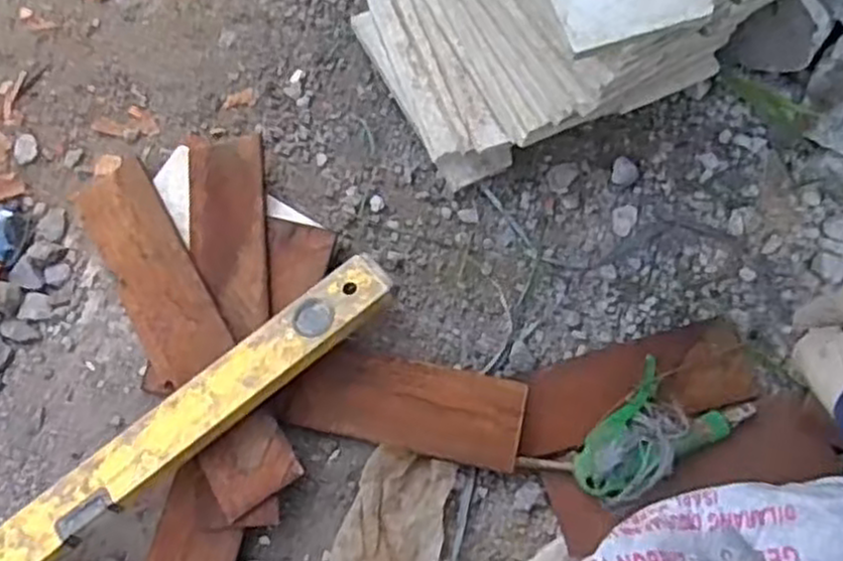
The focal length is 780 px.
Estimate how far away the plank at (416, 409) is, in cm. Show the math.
Edge pixels: (281, 392), (520, 443)
Actual span ≈ 21.4 cm
Span in pixels = √((520 − 281)² + (443 − 392)²) = 244 px
Depth = focal length × actual span / span in pixels = 780 × 21.4 / 244 = 68.4 cm
